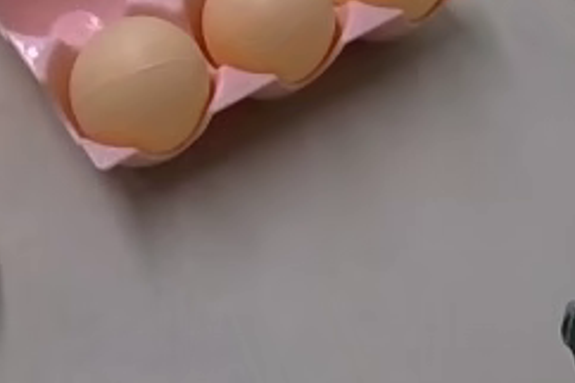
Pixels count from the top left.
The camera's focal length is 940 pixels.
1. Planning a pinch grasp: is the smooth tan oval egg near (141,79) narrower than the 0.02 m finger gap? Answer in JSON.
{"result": false}
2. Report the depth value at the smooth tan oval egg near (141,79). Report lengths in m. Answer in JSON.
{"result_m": 0.248}
